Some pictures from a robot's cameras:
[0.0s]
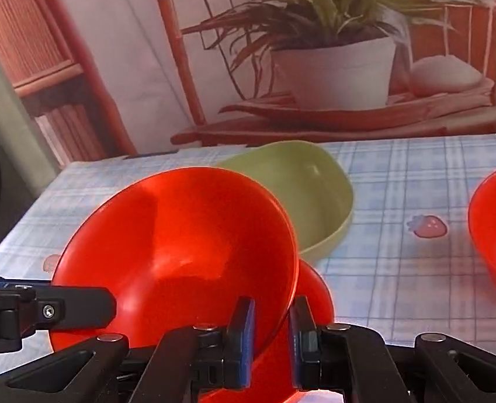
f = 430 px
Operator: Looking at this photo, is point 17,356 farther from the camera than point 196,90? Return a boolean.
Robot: False
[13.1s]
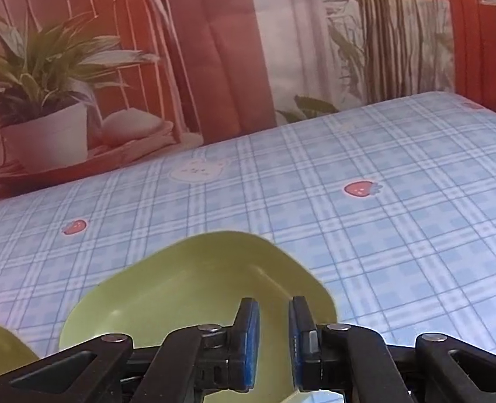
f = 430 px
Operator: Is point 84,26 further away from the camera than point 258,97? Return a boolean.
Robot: False
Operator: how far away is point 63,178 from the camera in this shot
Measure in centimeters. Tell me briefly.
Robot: Close to 63 cm.
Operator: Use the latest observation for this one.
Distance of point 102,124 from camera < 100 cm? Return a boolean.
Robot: True
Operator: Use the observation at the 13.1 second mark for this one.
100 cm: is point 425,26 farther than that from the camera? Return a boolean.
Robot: False
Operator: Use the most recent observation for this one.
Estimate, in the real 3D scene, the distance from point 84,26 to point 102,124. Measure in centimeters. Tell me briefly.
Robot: The distance is about 14 cm.
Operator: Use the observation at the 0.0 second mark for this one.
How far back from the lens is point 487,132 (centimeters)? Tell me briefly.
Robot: Maybe 48 cm.
